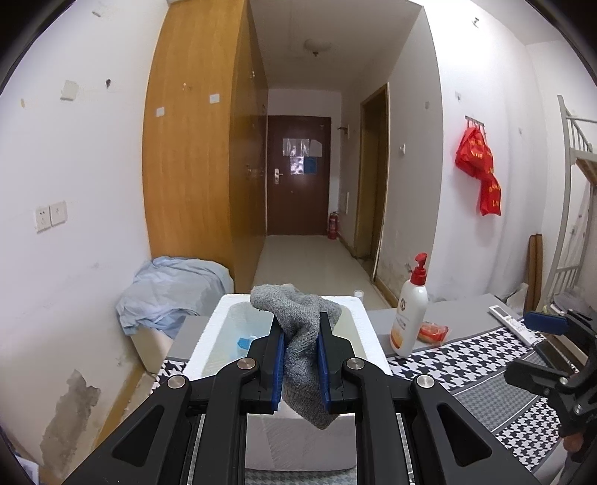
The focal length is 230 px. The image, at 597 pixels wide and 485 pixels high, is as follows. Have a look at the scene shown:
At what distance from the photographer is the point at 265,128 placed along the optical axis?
326.0 centimetres

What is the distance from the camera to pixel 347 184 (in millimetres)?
3275

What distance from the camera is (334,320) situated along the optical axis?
119 millimetres

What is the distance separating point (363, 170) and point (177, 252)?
223.3 cm

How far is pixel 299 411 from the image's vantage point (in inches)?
3.66

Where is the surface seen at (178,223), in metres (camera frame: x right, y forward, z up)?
(-0.740, 1.283, 0.127)

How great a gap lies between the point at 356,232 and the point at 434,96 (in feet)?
6.528

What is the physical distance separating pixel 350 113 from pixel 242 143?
7.103 ft

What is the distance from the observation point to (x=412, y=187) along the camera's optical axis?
1558 millimetres

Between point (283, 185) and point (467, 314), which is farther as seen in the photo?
point (283, 185)

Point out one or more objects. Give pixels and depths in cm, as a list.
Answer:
- grey sock [299, 336]: 9.8 cm

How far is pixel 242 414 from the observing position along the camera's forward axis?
0.198 feet

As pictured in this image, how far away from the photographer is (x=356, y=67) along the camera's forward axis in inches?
89.10

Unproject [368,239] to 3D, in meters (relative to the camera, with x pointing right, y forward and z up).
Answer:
(0.895, 2.872, 0.048)

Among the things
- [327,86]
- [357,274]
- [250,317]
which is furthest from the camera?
[327,86]

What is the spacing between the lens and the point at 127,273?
1.033 metres

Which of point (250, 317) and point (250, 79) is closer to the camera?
point (250, 317)
